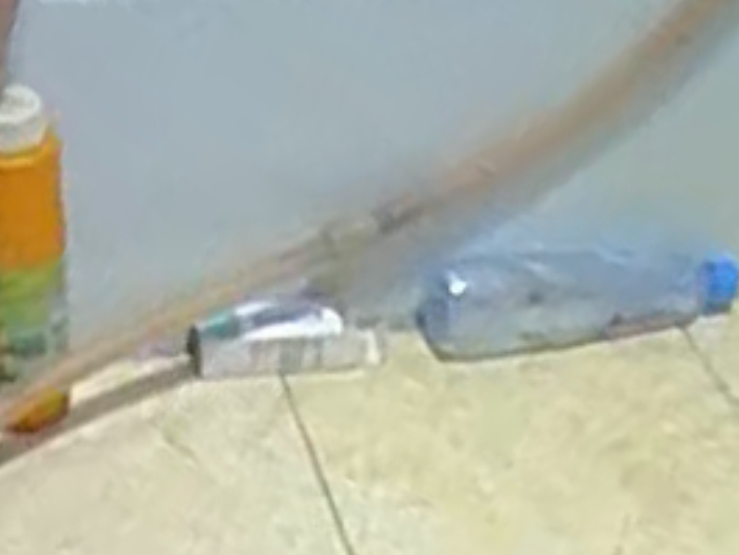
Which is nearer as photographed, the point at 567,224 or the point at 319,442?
the point at 319,442

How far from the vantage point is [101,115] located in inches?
48.54

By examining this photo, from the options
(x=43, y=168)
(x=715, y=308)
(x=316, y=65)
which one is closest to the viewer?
(x=43, y=168)

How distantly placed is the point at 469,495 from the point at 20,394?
308mm

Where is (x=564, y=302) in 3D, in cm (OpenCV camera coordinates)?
(14.1, 1.8, 126.1)

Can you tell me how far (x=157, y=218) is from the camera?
4.141 ft

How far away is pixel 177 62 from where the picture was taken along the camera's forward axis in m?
1.20

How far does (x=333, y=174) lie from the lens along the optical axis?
126.2 centimetres

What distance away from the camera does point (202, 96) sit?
1.21 metres

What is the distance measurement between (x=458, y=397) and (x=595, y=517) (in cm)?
15.5

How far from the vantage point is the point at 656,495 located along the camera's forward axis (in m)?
1.16

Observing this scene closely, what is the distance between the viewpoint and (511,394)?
1.25m

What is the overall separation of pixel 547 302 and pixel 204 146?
0.28m

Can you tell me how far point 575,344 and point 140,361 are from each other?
1.037 ft

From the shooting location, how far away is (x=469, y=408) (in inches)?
48.75

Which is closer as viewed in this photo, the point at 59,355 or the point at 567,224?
the point at 59,355

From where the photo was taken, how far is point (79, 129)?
1.24 m

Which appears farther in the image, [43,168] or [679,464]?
[679,464]

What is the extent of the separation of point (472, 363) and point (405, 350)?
5.0 centimetres

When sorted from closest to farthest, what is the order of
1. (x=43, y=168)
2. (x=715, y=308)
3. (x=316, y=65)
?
(x=43, y=168), (x=316, y=65), (x=715, y=308)

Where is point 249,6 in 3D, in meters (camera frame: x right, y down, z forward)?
(-0.079, -0.178, 1.144)

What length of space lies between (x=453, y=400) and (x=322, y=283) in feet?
0.44

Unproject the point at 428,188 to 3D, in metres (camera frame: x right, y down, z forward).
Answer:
(0.043, -0.066, 1.282)
